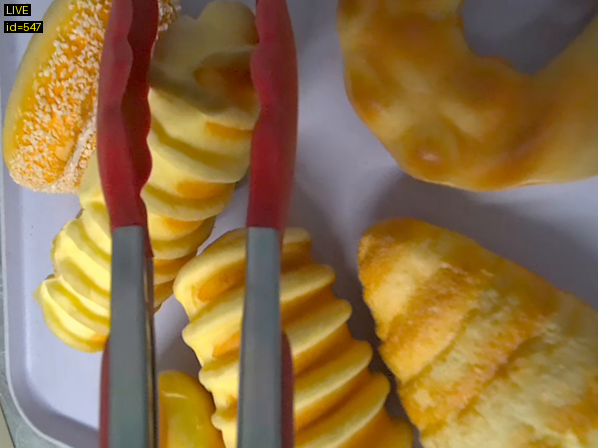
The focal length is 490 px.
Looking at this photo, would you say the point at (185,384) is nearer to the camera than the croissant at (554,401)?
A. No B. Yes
A.
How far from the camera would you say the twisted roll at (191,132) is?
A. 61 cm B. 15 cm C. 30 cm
B.
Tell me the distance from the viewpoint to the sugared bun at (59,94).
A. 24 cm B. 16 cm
B.
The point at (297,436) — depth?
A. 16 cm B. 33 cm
A.
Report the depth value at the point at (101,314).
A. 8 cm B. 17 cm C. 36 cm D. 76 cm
B.
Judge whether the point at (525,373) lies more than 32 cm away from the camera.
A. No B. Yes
A.
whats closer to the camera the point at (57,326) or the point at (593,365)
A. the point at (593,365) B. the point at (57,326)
A.
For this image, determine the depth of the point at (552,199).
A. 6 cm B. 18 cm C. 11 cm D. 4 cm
B.
